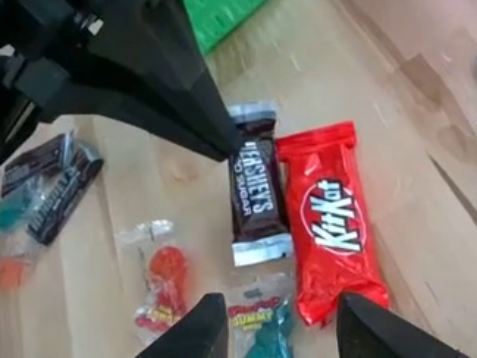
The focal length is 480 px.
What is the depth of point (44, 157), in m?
0.355
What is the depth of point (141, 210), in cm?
28.8
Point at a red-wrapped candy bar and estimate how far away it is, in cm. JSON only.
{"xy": [336, 267], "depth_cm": 19.0}
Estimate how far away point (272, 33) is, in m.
0.278
